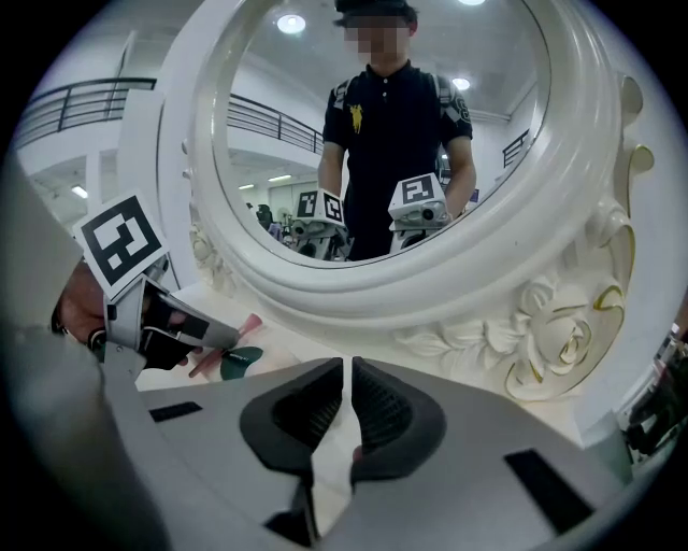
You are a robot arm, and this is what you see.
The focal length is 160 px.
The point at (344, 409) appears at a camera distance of 13 centimeters.
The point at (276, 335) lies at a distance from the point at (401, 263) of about 19 centimeters.
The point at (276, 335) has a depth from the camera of 21 centimeters.
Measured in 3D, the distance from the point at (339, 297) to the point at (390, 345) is 7 centimeters.
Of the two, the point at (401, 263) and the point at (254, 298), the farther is the point at (254, 298).
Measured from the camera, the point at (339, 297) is 13 centimeters away.
